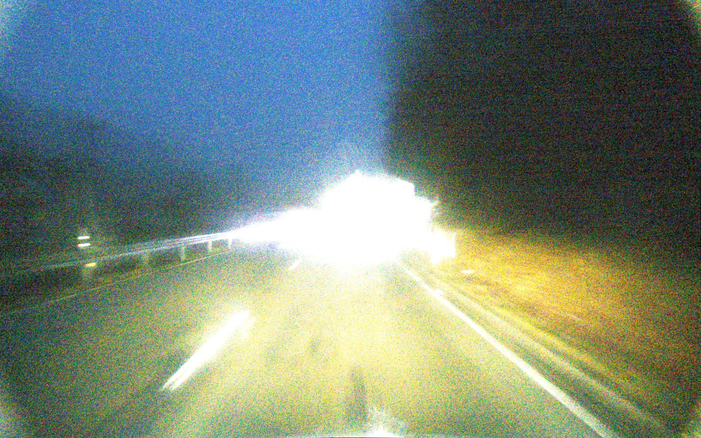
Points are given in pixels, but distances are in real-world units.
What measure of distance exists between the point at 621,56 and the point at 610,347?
800 cm

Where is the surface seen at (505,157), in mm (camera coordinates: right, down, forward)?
(5295, -1979, 20975)

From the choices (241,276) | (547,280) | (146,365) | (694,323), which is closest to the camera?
(146,365)

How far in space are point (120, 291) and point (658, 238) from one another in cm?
974

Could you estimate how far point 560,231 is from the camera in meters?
13.1

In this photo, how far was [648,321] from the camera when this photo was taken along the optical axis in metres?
6.89

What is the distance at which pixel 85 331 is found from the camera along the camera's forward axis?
772 cm

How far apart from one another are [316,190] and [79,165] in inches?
919

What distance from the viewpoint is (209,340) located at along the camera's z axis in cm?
690

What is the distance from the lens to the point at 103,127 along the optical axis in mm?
26149

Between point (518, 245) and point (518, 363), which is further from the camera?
point (518, 245)

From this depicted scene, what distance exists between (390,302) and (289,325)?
2.89 meters

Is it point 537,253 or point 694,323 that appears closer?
point 694,323

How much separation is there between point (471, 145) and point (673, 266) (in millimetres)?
18542

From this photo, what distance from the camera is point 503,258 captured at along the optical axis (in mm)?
14253

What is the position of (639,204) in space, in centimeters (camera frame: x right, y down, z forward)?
(566, -20, 1179)

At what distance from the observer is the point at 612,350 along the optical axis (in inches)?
250

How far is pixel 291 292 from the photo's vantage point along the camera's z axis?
1162cm

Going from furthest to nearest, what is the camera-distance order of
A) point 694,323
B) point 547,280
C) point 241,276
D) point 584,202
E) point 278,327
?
point 584,202, point 241,276, point 547,280, point 278,327, point 694,323

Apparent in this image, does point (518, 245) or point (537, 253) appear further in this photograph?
point (518, 245)

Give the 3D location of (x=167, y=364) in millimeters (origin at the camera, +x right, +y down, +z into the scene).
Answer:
(-1887, 1422, 5905)

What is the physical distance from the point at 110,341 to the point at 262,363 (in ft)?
6.78

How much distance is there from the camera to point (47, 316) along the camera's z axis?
894 centimetres
